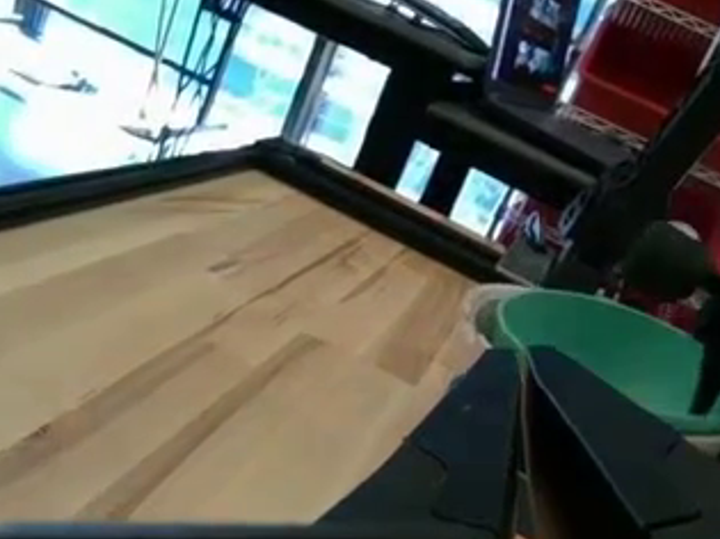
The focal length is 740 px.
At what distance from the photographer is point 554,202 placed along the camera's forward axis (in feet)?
3.44

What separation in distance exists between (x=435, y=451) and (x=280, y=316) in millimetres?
467

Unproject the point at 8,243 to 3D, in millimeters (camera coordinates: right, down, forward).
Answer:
(-216, -17, 482)

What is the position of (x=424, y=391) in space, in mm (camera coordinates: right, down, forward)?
(45, 84, 510)

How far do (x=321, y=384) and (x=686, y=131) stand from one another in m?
0.38

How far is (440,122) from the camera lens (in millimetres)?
1095

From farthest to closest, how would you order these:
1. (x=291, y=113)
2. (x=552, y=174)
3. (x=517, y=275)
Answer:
(x=291, y=113) > (x=552, y=174) > (x=517, y=275)

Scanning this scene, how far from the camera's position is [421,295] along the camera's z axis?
673 mm

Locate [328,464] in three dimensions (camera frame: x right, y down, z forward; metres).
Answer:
(-0.016, 0.104, 0.401)

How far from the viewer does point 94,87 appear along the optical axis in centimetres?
365.0

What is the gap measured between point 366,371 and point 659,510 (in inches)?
17.78

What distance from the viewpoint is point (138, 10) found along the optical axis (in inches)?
138.36

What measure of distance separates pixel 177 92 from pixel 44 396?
338.0cm

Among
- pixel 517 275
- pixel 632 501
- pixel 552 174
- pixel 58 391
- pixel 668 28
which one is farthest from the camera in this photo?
pixel 668 28

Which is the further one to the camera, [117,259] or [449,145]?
[449,145]

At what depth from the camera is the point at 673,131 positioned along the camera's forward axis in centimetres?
60.4

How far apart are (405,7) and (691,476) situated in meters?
1.33

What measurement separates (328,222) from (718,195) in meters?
1.57

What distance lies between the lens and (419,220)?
0.83m

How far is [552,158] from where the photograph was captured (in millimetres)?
1057

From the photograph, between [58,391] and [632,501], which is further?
[58,391]

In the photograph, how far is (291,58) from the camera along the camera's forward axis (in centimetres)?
347.2

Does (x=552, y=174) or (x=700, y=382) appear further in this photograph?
(x=552, y=174)
